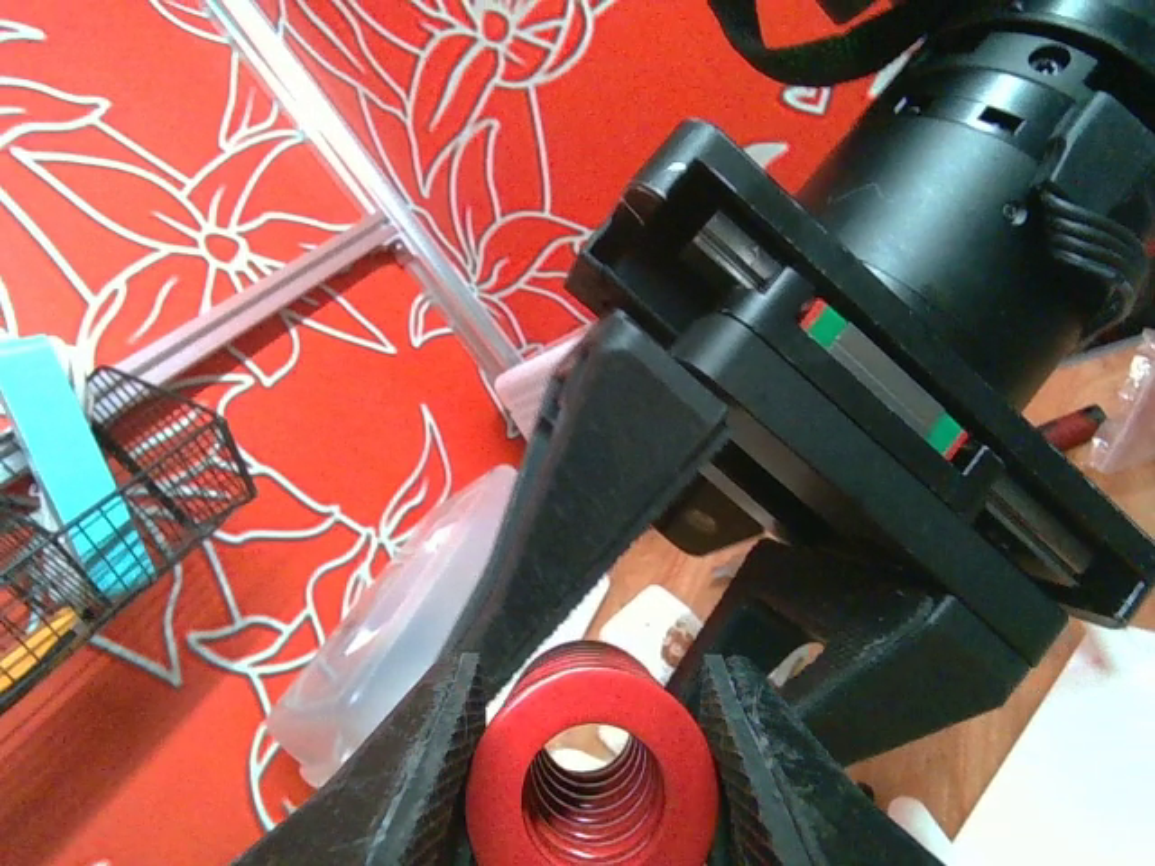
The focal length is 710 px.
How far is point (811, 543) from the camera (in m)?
0.142
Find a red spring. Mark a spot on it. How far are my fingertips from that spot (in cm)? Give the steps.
Where the fingertips would meet: at (595, 689), depth ≈ 9.5 cm
Red spring: at (643, 810), depth ≈ 8.7 cm
Ahead = object depth - fingertip depth = 8.7 - 9.5 = -0.8 cm
Right of the fingertips ≈ 0.6 cm
Down from the fingertips ≈ 1.2 cm
Distance = sqrt(ahead^2 + right^2 + down^2) = sqrt((-0.8)^2 + 0.6^2 + 1.2^2) = 1.6 cm
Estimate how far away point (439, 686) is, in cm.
7.9
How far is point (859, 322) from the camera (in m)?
0.095
